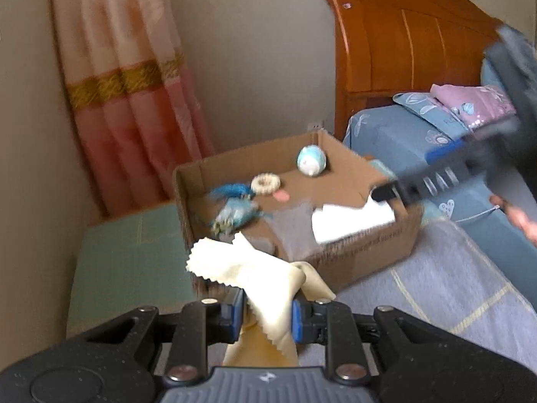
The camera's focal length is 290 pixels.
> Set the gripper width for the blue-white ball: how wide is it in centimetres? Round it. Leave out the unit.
5
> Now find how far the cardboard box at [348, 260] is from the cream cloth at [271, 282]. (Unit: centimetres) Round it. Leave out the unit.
17
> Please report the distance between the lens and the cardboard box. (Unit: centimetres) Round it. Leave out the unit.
27
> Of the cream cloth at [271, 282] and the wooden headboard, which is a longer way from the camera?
wooden headboard
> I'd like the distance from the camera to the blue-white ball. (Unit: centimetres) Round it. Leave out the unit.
44
